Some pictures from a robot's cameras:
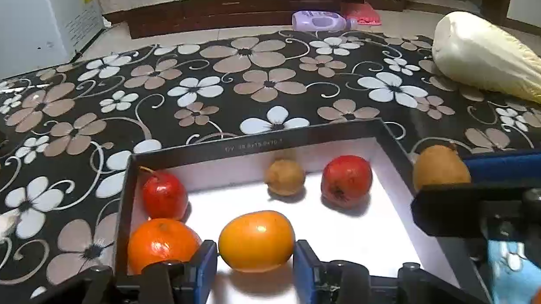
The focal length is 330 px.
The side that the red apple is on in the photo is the left.
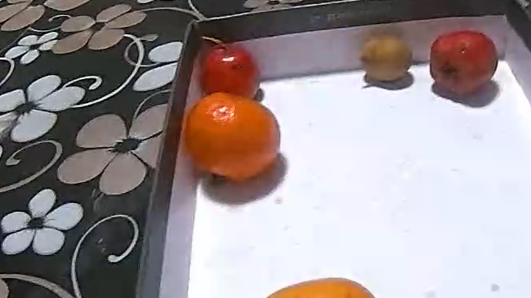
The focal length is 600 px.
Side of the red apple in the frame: right.
